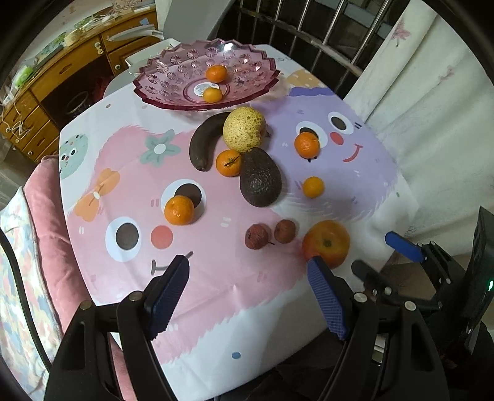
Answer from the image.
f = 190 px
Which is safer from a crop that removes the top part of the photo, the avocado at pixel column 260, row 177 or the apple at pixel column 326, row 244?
the apple
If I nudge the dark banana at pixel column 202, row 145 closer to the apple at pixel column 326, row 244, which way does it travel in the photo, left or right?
right
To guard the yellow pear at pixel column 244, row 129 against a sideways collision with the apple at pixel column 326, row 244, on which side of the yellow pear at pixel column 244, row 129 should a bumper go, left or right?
right
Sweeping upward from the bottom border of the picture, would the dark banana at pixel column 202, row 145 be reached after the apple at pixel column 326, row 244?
yes
